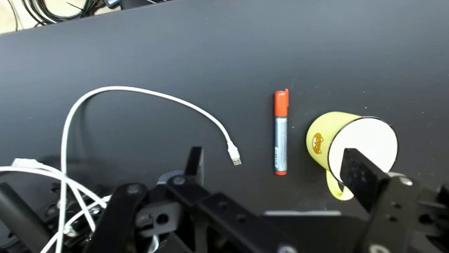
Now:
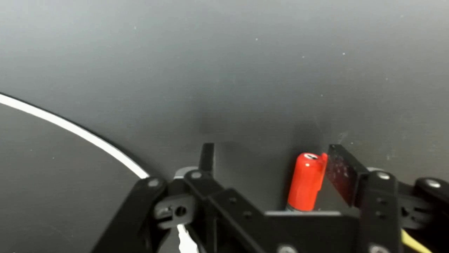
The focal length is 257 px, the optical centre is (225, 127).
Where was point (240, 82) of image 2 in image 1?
[242, 62]
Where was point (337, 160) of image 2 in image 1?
on the gripper
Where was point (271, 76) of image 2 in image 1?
[255, 57]
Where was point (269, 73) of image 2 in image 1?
[254, 56]
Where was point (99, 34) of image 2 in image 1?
[180, 53]
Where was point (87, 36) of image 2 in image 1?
[175, 54]
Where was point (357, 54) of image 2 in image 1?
[289, 42]
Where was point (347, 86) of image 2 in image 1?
[288, 56]
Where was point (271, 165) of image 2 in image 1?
[263, 99]
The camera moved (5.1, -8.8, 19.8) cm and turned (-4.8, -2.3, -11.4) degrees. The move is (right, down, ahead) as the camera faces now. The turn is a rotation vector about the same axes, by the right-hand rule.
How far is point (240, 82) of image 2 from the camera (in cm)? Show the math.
In image 1: (242, 62)
Lens distortion: small
With the camera's turn undone = (242, 62) rotated by (4.8, 2.3, 11.4) degrees = (268, 44)
Shift in y = 44 - 82 = -38 px
Pixels from centre = 44 - 127 = -83 px
Depth = (focal length · move down - pixels from centre · move ahead) / shift = (257 · (-8.8) - (-83) · 19.8) / (-38) = (-2261.6 - (-1643.4)) / (-38) = -618.2 / (-38) = 16.3 cm
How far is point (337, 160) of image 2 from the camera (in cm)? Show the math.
In image 1: it moves with the camera, so can't triangulate
Depth by eye ≈ 14.8 cm
